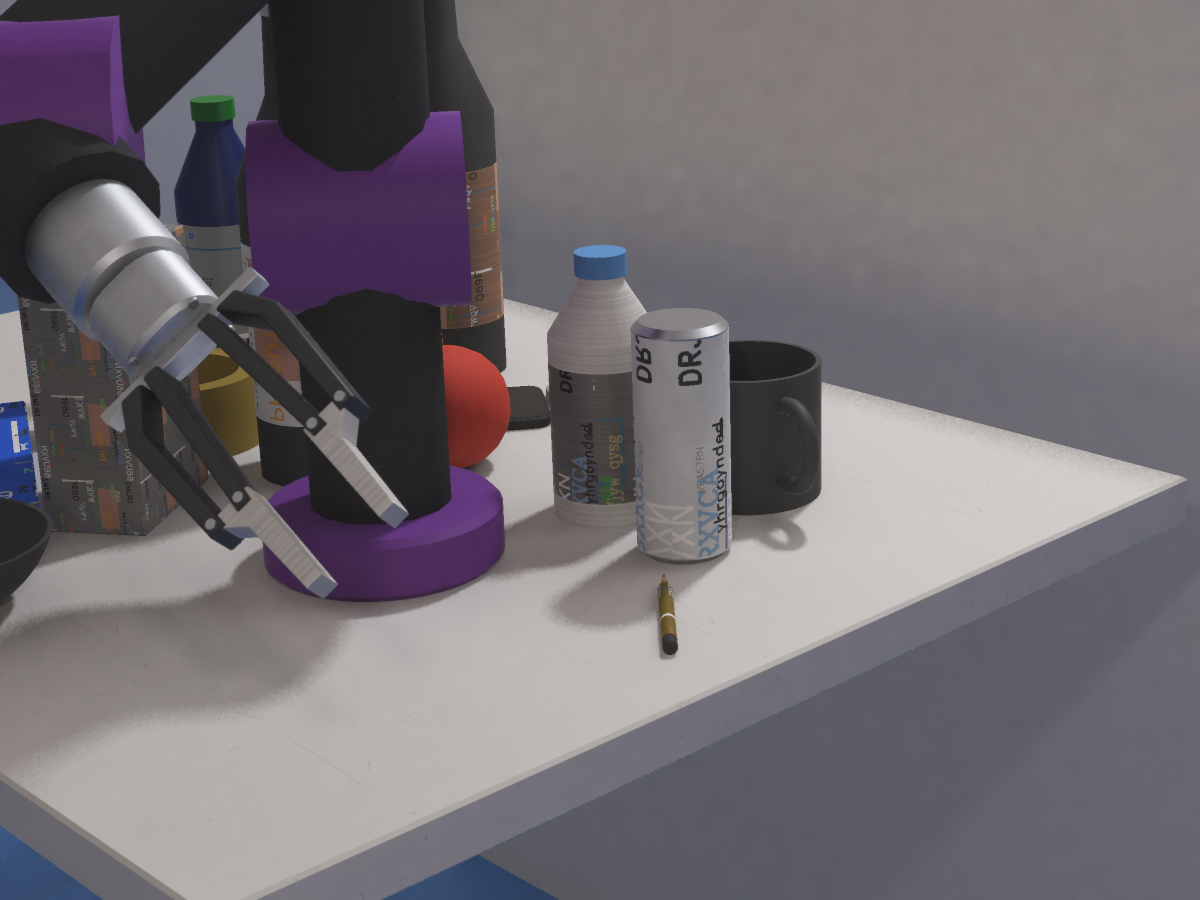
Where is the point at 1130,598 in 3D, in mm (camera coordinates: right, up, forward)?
(374, -105, 1500)

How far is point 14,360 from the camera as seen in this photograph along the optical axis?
159.8 cm

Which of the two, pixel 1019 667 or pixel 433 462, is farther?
pixel 1019 667

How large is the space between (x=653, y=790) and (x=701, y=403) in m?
0.89

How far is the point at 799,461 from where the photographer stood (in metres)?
1.24

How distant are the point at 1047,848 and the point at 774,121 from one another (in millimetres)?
594

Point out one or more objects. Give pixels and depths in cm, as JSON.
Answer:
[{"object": "bottle", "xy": [594, 394], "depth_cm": 120.0}, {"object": "pen", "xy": [667, 617], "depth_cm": 108.4}]

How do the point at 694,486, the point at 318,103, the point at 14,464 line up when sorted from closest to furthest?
the point at 318,103 → the point at 694,486 → the point at 14,464

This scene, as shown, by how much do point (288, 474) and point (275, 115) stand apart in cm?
22.0

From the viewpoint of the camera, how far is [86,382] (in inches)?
47.81

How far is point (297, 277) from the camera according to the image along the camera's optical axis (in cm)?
109.2

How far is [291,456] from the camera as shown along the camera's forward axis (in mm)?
1304

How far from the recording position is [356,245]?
1086 millimetres

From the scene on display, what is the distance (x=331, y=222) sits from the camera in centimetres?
108.1

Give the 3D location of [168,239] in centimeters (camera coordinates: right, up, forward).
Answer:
(-17.9, 8.7, 88.3)

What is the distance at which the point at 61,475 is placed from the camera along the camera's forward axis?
1.24 m

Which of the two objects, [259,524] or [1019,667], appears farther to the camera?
[1019,667]

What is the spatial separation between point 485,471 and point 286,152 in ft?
1.00
